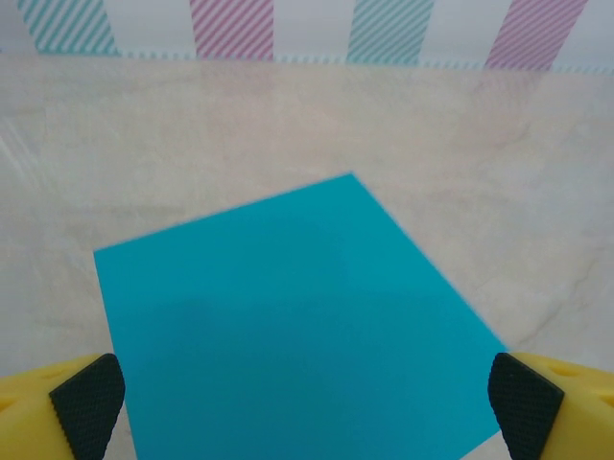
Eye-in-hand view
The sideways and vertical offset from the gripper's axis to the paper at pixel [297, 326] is 0.1 inches to the left and 2.6 inches down.
